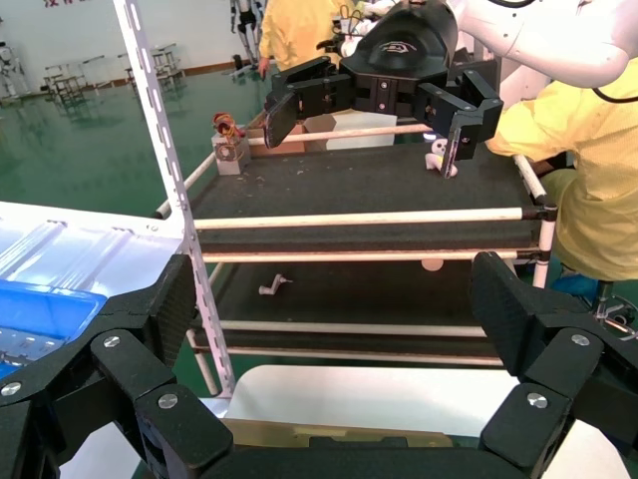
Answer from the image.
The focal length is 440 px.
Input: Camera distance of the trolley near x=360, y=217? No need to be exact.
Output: 123 cm
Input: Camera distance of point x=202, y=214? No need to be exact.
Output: 138 cm
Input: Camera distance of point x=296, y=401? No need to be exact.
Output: 74 cm
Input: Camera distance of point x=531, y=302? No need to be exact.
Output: 12 cm
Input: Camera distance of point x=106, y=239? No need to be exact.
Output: 65 cm
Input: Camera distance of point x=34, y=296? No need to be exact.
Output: 44 cm
